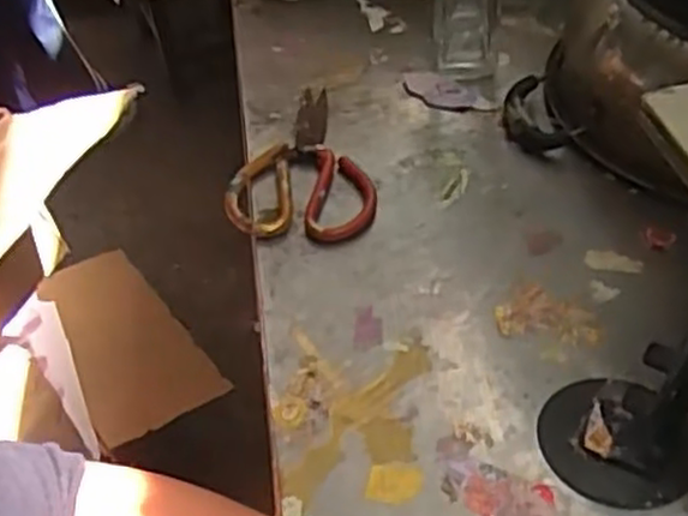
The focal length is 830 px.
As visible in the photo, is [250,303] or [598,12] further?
[250,303]

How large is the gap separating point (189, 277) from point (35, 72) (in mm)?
432

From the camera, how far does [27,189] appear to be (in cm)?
77.2

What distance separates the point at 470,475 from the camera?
477 mm

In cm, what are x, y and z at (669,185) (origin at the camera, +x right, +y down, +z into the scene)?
(26.2, -5.8, 67.1)

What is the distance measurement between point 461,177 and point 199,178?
92.2cm

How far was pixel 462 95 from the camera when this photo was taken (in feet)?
2.52

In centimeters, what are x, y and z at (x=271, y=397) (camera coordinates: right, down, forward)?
(-4.6, 8.9, 52.7)

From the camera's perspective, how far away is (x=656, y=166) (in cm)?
67.0

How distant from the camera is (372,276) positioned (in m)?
0.61

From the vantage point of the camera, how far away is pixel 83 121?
2.361 feet

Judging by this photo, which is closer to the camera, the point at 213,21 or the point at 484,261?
the point at 484,261

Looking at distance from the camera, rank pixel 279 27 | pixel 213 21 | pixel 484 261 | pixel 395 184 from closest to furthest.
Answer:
pixel 484 261 → pixel 395 184 → pixel 279 27 → pixel 213 21

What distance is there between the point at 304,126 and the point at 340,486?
13.60 inches

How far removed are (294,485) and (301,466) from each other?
0.047 feet

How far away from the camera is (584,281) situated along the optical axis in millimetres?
602

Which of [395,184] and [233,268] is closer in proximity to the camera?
[395,184]

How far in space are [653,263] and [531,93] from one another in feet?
0.71

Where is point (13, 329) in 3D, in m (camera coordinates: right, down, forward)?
(-0.396, 0.086, 1.000)

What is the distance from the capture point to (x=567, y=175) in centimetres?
70.3

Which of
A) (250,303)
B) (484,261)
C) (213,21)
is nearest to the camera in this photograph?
(484,261)

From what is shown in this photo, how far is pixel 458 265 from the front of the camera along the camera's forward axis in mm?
619

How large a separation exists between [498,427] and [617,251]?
0.20 meters
